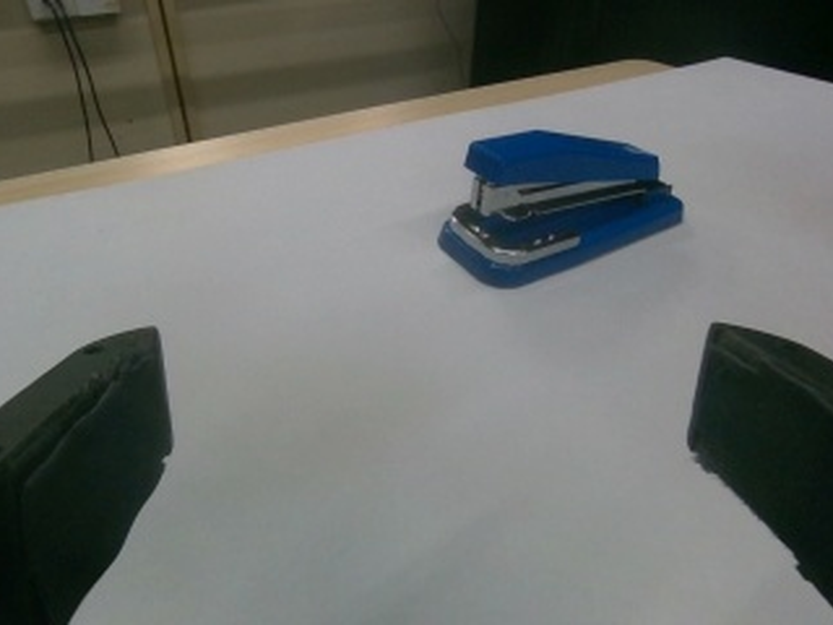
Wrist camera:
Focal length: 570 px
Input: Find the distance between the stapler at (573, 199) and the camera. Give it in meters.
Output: I'd estimate 0.277 m.
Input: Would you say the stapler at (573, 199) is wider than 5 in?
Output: no
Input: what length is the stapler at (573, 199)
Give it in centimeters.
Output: Best guess, 11.5 cm.
